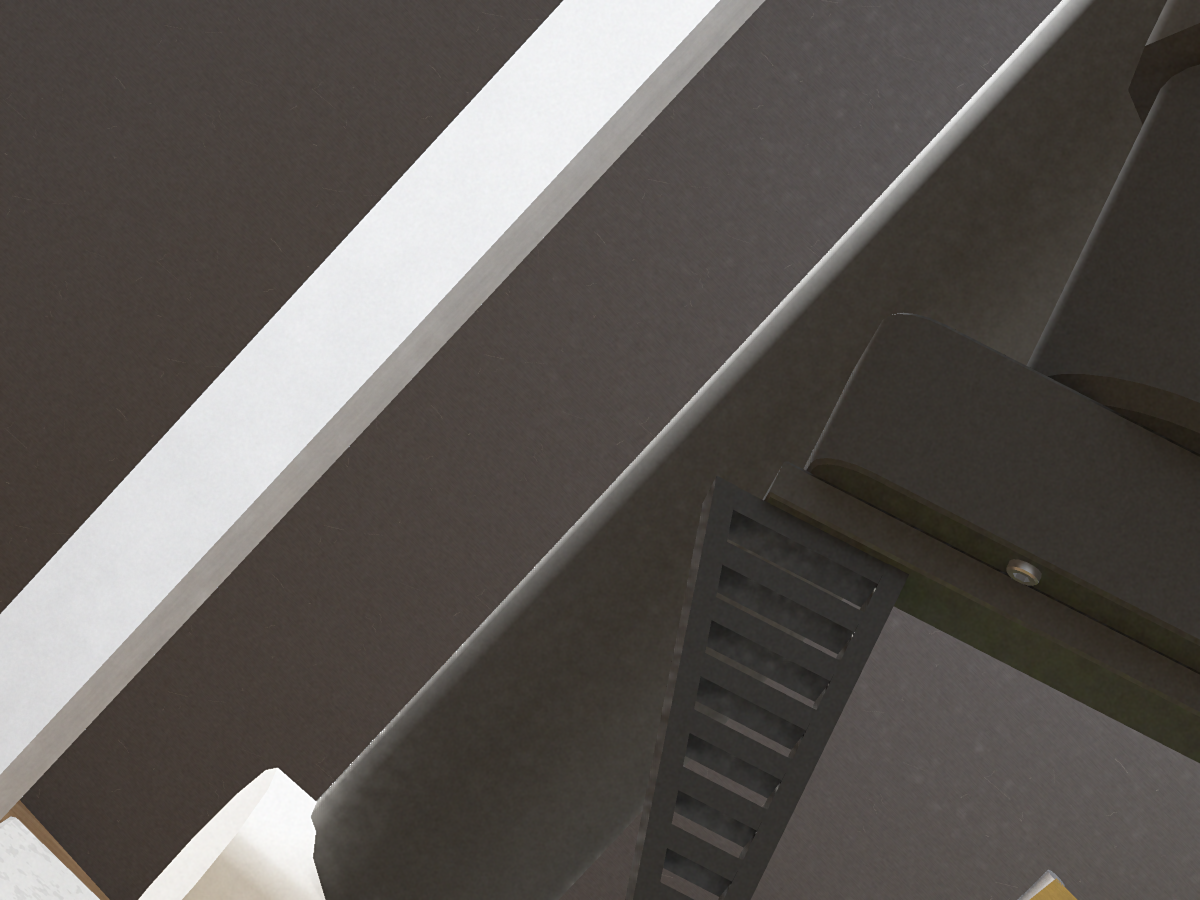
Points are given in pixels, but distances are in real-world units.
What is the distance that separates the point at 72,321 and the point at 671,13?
150.3 cm

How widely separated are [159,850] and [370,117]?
27.46 inches

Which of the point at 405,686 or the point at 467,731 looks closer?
the point at 467,731

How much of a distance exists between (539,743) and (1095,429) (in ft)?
1.498

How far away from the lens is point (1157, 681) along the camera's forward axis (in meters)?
0.502

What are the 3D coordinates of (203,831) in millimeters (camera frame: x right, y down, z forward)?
(-113, 109, 1015)

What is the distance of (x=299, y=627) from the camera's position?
3216mm

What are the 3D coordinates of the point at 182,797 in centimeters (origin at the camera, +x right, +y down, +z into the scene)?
(-38.2, 31.8, 324.8)

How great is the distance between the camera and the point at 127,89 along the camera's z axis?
326.1 centimetres

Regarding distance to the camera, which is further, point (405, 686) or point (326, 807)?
point (405, 686)

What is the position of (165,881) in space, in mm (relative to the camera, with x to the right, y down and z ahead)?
(-122, 122, 1000)

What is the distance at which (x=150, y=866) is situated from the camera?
10.685 feet

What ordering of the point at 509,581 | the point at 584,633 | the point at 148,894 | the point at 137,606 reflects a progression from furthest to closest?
the point at 509,581 > the point at 137,606 > the point at 148,894 > the point at 584,633

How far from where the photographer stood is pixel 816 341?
0.938 m

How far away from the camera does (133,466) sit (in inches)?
128.36

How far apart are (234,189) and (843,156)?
56.6cm

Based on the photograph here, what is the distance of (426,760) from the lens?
952 millimetres

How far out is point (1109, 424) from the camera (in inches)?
19.81

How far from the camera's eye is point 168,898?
964mm

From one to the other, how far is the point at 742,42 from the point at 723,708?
262.8 centimetres

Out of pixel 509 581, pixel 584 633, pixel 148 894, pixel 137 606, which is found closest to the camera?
pixel 584 633

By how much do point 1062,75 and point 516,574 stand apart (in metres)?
2.249

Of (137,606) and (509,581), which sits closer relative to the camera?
(137,606)
